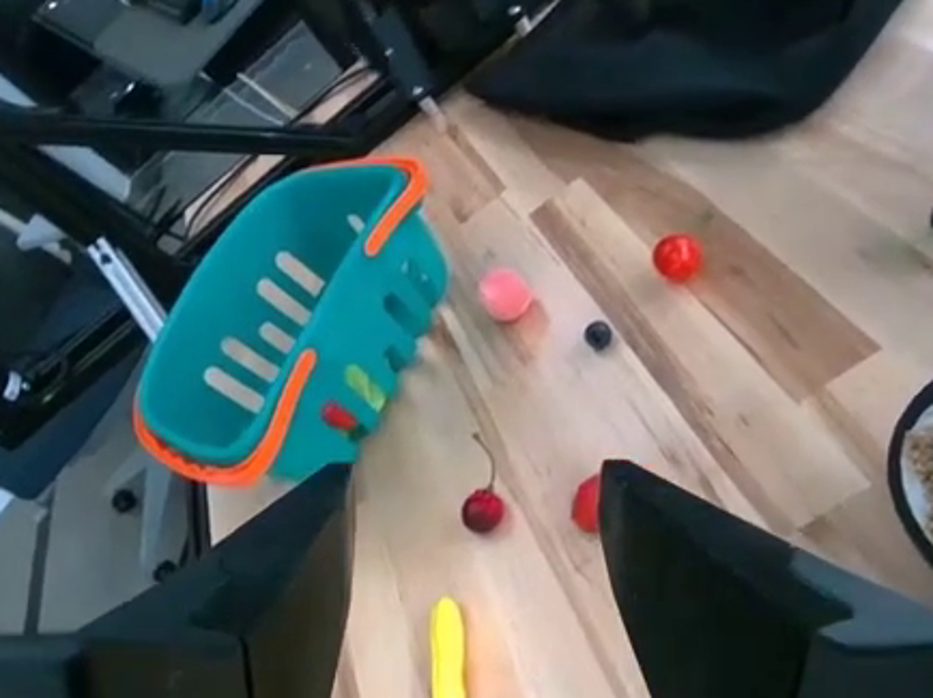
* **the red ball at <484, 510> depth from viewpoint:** 371 millimeters.
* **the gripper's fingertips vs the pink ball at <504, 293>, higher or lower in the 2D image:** Lower.
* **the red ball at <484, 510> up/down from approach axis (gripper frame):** Down: 144 millimeters.
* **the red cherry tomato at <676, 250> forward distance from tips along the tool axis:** 284 millimeters.
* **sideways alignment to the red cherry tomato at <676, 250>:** Right: 129 millimeters.
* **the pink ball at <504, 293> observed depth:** 436 millimeters.
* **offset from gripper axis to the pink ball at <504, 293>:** Right: 41 millimeters; down: 52 millimeters.
